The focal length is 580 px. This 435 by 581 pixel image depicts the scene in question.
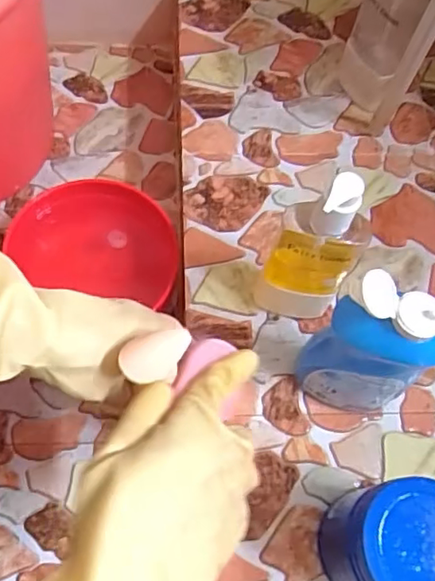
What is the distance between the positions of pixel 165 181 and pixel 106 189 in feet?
0.511

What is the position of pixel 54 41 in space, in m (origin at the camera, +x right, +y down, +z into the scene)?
(-0.251, -0.383, 0.860)

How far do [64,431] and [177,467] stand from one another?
34.9cm

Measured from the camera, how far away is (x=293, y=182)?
0.661m

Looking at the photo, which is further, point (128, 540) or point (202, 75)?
point (202, 75)

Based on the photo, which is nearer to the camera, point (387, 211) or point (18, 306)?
point (18, 306)

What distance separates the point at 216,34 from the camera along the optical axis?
2.451 feet

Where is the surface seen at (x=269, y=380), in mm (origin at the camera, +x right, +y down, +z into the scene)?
(49, 85, 563)

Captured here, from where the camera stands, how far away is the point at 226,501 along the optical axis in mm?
350

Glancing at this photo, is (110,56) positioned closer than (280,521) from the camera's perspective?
No

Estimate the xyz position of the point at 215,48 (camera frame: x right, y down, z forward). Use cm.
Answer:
(-0.3, -31.5, 73.6)

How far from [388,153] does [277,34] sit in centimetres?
22.8

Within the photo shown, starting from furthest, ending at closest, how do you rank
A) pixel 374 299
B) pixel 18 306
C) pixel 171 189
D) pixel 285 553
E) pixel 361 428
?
pixel 171 189 → pixel 361 428 → pixel 285 553 → pixel 374 299 → pixel 18 306

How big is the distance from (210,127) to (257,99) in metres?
0.076

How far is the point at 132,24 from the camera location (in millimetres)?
886

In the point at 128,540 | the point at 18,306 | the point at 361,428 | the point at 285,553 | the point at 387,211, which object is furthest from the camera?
the point at 387,211

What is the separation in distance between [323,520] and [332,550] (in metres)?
0.024

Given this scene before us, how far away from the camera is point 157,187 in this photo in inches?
31.53

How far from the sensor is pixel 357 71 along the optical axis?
2.275 ft

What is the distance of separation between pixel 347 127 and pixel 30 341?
0.499 m

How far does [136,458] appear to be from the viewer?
0.330m

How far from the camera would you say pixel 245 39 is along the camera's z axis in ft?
2.454

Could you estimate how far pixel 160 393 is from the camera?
1.232 feet
